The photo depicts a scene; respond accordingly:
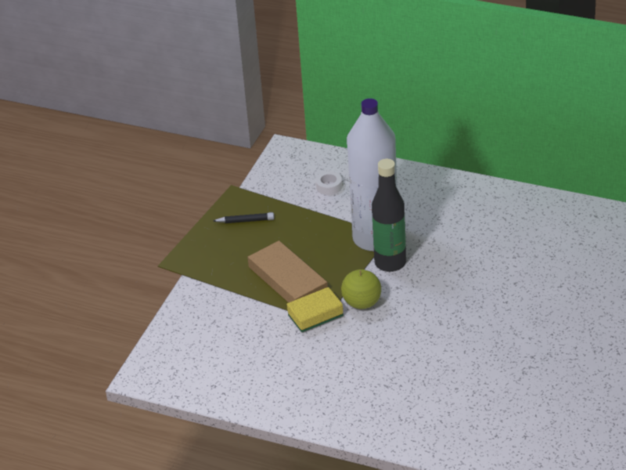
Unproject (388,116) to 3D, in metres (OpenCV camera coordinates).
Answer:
(0.158, -0.248, 3.852)

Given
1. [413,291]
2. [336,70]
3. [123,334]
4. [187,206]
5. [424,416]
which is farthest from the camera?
[187,206]

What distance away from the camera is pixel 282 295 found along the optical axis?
11.047 ft

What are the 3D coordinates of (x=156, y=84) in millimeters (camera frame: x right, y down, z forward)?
(-400, -384, 4714)

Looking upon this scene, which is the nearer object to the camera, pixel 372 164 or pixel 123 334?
pixel 372 164

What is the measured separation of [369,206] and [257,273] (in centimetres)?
24.4

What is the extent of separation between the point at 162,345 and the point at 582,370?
746 millimetres

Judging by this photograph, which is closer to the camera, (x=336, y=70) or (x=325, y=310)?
(x=325, y=310)

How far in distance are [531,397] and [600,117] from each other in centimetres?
74.3

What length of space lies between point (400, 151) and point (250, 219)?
19.70 inches

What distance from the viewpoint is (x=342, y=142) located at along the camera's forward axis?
12.947 feet

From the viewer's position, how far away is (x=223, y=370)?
3.24m

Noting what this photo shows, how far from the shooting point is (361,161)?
3.32 metres

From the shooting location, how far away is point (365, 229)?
3427mm

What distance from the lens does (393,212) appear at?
3323 millimetres

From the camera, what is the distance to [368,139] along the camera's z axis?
10.826 feet

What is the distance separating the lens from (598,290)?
334.0 centimetres

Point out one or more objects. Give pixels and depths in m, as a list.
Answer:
- box (286, 272): 3.384 m
